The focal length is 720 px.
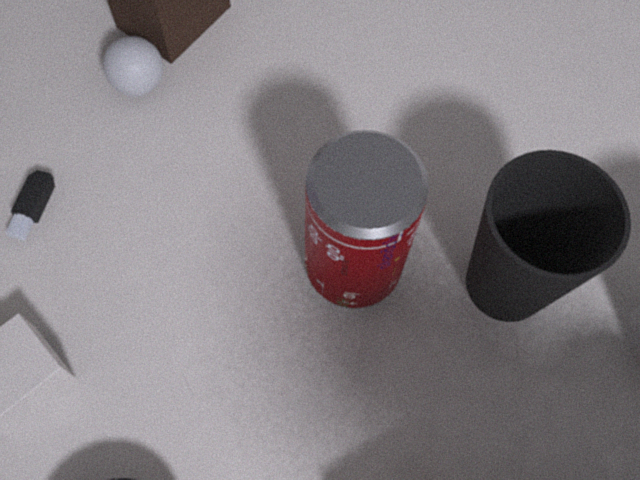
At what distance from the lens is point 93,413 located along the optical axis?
45.1 cm

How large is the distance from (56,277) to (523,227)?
31.2 cm

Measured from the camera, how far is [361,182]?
1.256 feet

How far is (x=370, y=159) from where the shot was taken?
38.8cm

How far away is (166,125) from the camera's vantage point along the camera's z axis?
53.7cm

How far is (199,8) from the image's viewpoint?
0.55m

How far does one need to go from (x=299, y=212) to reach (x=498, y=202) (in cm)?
14.4

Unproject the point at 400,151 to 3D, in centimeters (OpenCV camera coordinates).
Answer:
(4.3, -4.8, 39.1)

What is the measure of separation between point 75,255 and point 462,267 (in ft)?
0.87

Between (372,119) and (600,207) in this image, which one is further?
(372,119)

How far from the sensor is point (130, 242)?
1.635 ft

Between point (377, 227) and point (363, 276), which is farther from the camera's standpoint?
point (363, 276)

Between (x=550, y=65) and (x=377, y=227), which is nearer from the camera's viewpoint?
(x=377, y=227)

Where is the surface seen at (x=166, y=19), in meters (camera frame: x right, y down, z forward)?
(-0.110, -0.158, 0.519)

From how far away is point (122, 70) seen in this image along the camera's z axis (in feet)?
1.68

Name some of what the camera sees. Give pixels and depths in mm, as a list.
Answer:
- ball [133, 66]: 511 mm
- plug [30, 203]: 495 mm

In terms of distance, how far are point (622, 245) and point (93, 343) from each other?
0.33 meters

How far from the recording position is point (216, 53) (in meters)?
0.56
